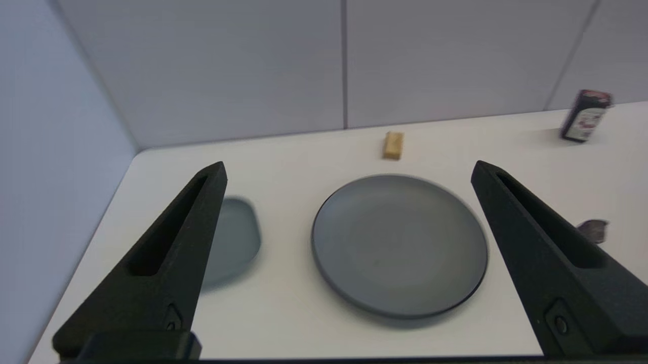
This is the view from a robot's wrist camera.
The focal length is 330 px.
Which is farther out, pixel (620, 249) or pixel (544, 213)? Pixel (620, 249)
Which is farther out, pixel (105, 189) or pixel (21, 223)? Pixel (105, 189)
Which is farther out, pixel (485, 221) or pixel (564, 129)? Pixel (564, 129)
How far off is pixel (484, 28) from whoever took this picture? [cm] 52.2 centimeters
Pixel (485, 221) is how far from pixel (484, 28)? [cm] 31.3 centimeters
